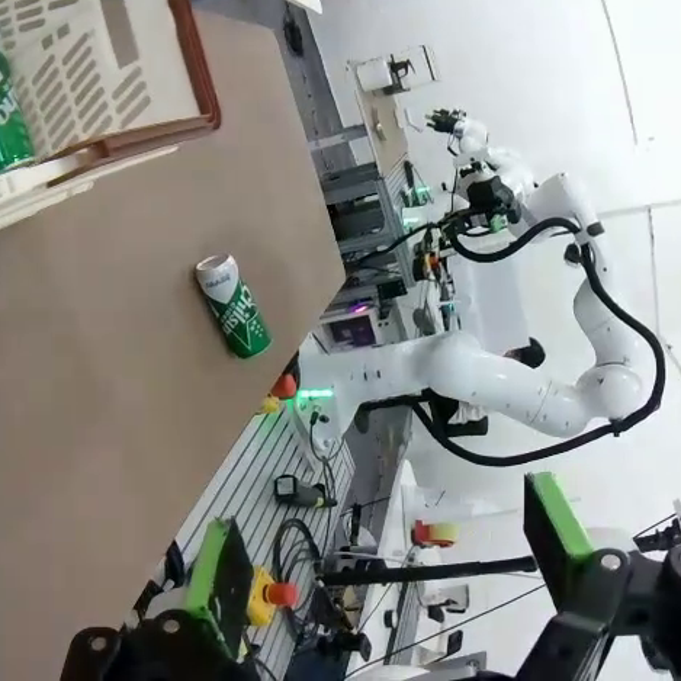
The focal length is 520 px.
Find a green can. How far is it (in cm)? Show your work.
Location: (234, 308)
Opposite edges: (213, 315), (252, 296)
Size in pixels = √((252 - 213)² + (315 - 296)²) = 43 px
Physical size ≈ 5.6 cm
Distance from the camera = focal length · physical size / size in pixels = 520 · 5.6 / 43 = 67.7 cm
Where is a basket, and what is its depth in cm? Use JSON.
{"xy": [188, 74], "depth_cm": 29.3}
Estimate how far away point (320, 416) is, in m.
1.180
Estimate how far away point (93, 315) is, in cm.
44.1
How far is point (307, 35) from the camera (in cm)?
384.8
